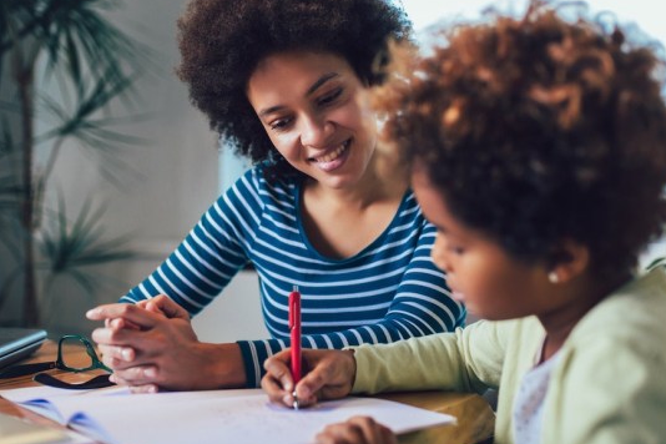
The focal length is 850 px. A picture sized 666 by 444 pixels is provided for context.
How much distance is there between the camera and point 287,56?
4.82ft

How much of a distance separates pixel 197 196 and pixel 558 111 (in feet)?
7.26

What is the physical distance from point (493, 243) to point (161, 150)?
2274mm

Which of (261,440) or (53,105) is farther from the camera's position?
(53,105)

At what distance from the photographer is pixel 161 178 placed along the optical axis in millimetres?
2929

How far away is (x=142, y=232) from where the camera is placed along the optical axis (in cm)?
299

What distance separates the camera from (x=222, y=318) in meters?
2.74

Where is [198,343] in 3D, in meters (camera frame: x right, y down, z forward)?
(-0.17, 0.15, 1.08)

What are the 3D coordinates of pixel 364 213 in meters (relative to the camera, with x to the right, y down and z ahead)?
(0.06, -0.01, 1.56)

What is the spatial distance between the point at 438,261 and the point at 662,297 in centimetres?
21

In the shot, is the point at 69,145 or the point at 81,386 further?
the point at 69,145

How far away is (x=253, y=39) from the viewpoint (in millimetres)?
1498

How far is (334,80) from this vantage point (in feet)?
4.67

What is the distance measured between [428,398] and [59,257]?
2181 mm

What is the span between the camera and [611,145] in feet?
2.39

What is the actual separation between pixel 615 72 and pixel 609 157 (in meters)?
0.08

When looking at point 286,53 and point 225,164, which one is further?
point 225,164

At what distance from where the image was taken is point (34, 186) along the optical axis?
308 centimetres

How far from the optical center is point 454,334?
115cm

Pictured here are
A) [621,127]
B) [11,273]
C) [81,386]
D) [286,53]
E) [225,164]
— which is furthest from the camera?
[11,273]

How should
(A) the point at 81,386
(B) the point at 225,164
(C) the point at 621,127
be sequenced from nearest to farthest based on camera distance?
1. (C) the point at 621,127
2. (A) the point at 81,386
3. (B) the point at 225,164

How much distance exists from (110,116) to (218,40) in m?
1.61

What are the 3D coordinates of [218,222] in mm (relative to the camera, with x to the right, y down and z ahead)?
(-220, 1, 1647)
